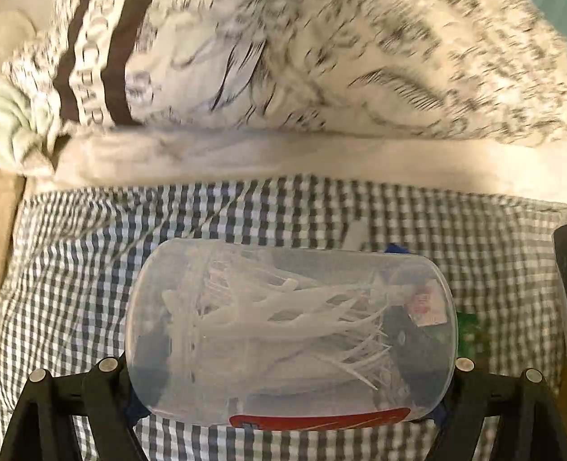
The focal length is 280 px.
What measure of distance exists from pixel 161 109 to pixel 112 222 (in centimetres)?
16.2

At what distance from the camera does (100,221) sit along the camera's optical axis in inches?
12.78

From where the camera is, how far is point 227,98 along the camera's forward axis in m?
0.276

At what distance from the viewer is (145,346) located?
0.224ft

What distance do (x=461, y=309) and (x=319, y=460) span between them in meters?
0.228

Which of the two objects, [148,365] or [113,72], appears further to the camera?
[113,72]

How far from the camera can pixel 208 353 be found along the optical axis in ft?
0.224

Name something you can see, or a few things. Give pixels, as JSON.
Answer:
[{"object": "clear plastic jar", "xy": [292, 330]}]

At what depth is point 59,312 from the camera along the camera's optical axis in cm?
28.0

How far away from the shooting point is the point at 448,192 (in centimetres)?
32.0

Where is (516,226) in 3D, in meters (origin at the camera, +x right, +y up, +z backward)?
(0.321, 0.007, -0.281)

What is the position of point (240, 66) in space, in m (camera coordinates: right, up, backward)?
(-0.045, 0.174, -0.255)

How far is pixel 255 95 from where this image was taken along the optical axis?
0.275 meters

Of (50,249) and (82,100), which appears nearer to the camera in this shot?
(82,100)

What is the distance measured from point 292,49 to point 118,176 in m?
0.317

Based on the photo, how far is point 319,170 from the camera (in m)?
0.350

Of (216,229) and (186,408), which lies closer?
(186,408)

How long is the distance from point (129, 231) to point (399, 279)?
33.3 cm
